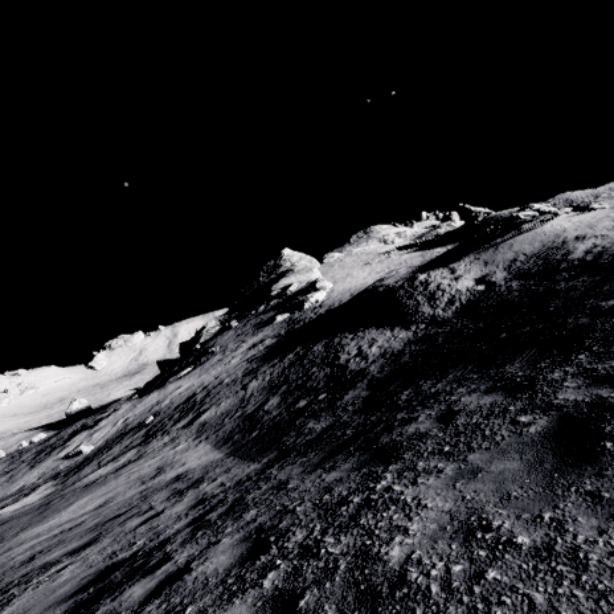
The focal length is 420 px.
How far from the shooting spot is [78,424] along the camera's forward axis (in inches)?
1364

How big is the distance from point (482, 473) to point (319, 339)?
2108 cm

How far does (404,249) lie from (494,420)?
66.3 m

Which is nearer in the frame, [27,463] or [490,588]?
[490,588]

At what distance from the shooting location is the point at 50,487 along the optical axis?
2051cm

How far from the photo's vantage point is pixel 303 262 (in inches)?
2852

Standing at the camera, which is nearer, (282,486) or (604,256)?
(282,486)

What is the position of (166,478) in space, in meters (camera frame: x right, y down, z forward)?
(-4.22, 5.16, 12.21)

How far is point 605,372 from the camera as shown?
16.4 ft

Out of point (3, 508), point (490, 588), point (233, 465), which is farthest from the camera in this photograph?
point (3, 508)

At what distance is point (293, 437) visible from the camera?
10.6m

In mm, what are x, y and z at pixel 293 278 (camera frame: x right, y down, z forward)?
(-2193, -3941, 63690)

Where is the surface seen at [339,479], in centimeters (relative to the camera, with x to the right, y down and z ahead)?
(41, 226, 537)

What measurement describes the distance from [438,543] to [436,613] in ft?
2.33

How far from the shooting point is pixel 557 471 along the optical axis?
3.14 m

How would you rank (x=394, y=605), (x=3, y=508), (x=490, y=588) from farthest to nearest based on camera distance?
(x=3, y=508), (x=394, y=605), (x=490, y=588)

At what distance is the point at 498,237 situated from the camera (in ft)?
87.2

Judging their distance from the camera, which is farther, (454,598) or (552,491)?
(552,491)

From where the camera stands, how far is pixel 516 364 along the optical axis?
7510 millimetres

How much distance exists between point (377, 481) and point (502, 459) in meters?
1.42

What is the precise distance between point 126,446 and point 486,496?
2245 centimetres

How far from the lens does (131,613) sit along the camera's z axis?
372cm

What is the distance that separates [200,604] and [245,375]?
22231mm
